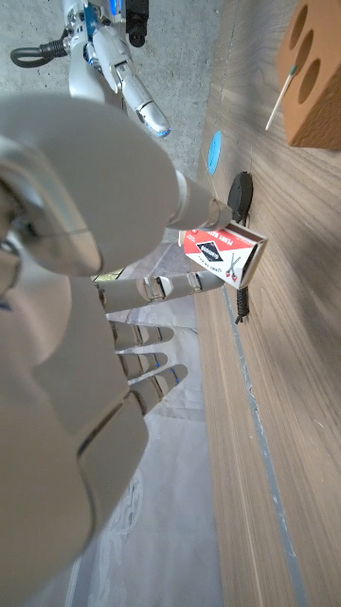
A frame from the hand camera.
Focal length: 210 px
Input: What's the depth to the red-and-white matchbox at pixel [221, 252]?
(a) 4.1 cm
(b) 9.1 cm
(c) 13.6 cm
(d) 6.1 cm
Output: c
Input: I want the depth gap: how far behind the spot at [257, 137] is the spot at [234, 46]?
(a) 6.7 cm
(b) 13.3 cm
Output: b
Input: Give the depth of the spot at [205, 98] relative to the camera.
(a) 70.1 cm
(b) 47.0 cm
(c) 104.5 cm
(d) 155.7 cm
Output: a
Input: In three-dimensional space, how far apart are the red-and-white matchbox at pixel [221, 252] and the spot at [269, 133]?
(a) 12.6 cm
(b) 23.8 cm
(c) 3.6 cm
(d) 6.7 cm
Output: b
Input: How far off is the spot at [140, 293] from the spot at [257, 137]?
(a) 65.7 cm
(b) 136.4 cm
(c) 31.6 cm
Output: c
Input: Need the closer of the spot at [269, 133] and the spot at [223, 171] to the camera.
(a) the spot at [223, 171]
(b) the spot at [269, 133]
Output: b
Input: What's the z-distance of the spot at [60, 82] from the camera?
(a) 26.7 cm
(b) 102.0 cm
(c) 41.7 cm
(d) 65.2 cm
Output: d
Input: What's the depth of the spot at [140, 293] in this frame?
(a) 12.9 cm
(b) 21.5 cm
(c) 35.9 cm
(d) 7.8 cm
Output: a
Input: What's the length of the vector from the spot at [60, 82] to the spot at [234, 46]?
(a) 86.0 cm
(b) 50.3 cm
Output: b
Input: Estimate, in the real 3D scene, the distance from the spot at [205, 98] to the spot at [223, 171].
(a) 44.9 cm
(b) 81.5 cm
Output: a
